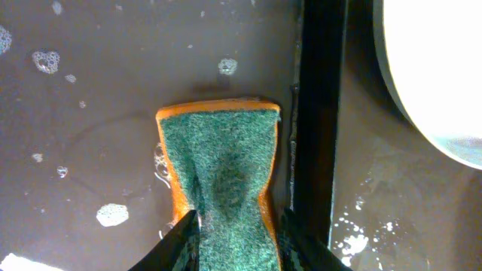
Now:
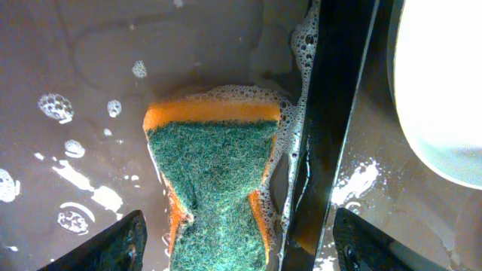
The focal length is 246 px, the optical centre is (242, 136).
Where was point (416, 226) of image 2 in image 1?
[427, 223]
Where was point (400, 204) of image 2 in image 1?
[405, 194]
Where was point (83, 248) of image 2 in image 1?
on the gripper
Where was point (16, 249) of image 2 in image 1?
out of view
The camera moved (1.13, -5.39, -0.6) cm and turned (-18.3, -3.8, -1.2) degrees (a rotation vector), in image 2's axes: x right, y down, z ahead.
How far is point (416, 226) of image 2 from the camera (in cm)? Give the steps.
In image 1: (427, 223)
Lens distortion: small
Without the rotation = (427, 223) rotated by (18.3, 3.8, 1.2) degrees = (440, 147)
Parallax in y = 147 - 226 = -79 px
Pixels from centre = 147 - 136 = 11 px
Depth = (focal length × move down - pixels from centre × move ahead) / parallax = (246 × (-5.39) - 11 × (-0.6)) / (-79) = (-1325.94 - (-6.6)) / (-79) = -1319.34 / (-79) = 16.7 cm
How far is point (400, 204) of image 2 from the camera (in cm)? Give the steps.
In image 1: (405, 194)
Lens distortion: small
Without the rotation = (405, 194) rotated by (18.3, 3.8, 1.2) degrees = (424, 119)
Parallax in y = 119 - 204 = -85 px
Pixels from centre = 119 - 136 = -17 px
Depth = (focal length × move down - pixels from centre × move ahead) / parallax = (246 × (-5.39) - (-17) × (-0.6)) / (-85) = (-1325.94 - 10.2) / (-85) = -1336.14 / (-85) = 15.7 cm
